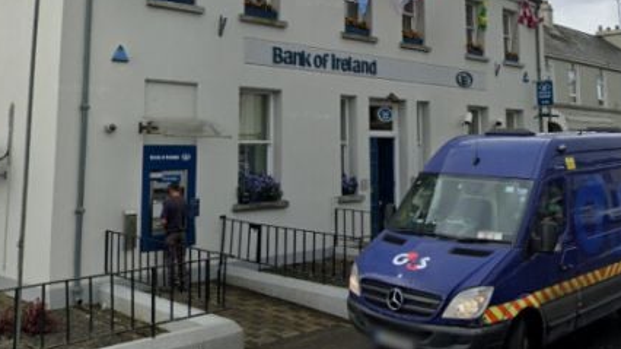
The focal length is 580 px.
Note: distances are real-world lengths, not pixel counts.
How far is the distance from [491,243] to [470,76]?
10773 mm

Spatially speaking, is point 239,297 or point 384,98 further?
point 384,98

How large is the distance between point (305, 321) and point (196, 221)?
10.3ft

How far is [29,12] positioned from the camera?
9.61 meters

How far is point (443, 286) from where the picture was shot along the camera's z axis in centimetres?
598

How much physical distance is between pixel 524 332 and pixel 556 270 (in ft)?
2.95

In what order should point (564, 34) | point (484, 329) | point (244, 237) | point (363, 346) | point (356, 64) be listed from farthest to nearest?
point (564, 34) → point (356, 64) → point (244, 237) → point (363, 346) → point (484, 329)

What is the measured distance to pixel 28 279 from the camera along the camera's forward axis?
361 inches

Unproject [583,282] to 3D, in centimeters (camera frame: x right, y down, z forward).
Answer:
(326, 127, 730)

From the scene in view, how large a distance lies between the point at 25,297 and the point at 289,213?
514cm

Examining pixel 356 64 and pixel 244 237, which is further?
pixel 356 64

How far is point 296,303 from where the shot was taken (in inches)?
365

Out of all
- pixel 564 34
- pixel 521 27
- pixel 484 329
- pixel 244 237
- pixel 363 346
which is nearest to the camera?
pixel 484 329

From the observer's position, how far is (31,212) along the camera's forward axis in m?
9.16

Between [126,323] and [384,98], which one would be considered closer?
[126,323]

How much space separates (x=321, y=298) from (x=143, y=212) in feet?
11.1

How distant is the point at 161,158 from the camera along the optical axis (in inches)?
397

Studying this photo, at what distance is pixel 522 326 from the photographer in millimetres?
6326

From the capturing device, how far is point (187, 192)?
10479 millimetres

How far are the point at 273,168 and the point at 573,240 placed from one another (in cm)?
622

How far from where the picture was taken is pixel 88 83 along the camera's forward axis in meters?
9.04

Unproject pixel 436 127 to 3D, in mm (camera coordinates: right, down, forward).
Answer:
(3275, -1255, 15412)

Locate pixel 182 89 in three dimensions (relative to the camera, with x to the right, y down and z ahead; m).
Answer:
(-2.34, -1.55, 10.42)
